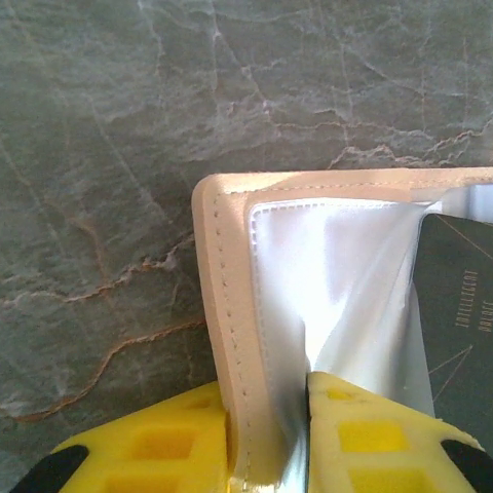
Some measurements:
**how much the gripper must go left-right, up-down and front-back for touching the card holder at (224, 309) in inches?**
0.4 left; 1.1 up; 0.2 back

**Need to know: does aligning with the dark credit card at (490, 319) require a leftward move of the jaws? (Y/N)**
N

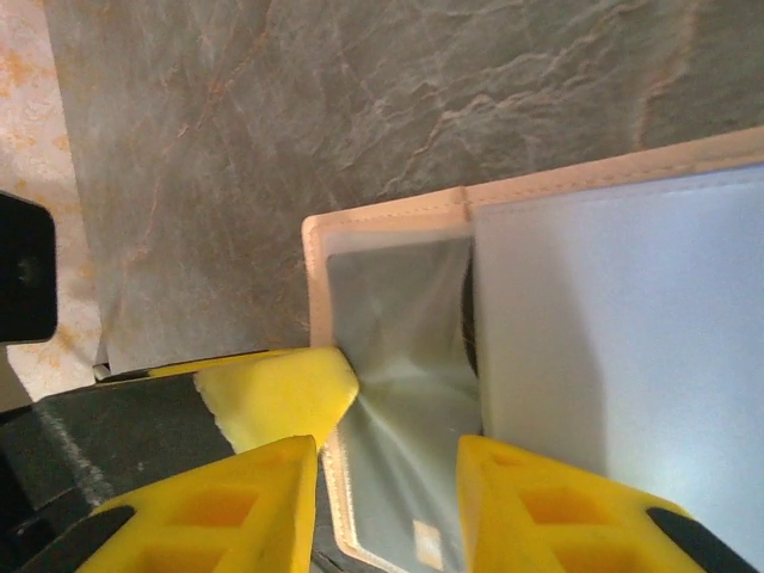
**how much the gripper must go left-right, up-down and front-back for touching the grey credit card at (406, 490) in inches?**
0.2 right; 1.2 down; 0.7 forward

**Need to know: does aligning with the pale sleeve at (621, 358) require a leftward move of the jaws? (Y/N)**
N

